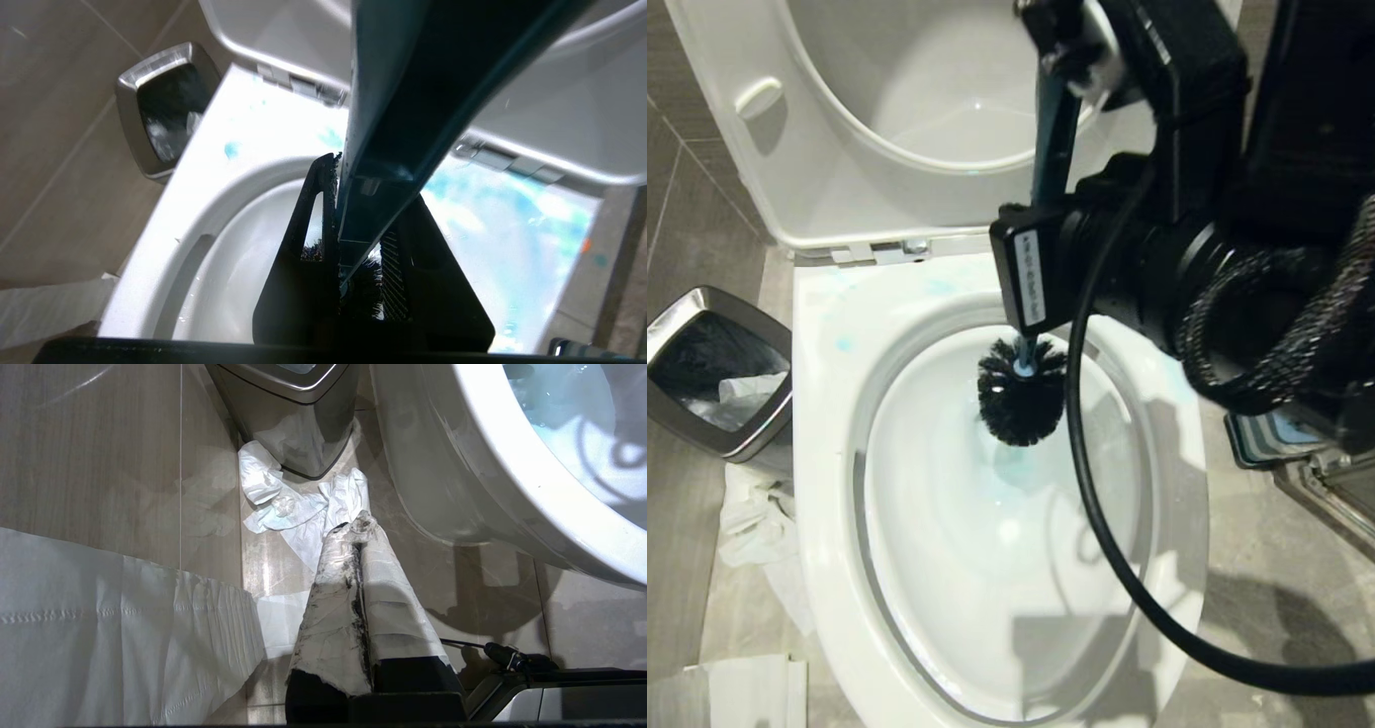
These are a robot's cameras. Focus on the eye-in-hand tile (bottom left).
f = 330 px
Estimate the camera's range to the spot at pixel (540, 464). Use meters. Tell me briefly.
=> Somewhere near 0.205 m.
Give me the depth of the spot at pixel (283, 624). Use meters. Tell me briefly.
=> Close to 0.695 m.
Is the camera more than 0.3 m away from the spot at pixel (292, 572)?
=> Yes.
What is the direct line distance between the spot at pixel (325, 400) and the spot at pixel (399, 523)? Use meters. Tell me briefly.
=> Roughly 0.346 m in a straight line.
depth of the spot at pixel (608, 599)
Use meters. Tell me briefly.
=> Somewhere near 0.680 m.
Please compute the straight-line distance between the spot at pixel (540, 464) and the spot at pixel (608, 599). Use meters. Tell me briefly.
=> Around 0.677 m, point to point.
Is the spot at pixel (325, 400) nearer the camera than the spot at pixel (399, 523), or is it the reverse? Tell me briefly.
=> The spot at pixel (325, 400).
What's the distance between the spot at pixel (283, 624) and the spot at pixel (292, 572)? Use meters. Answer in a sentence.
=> The distance is about 0.111 m.
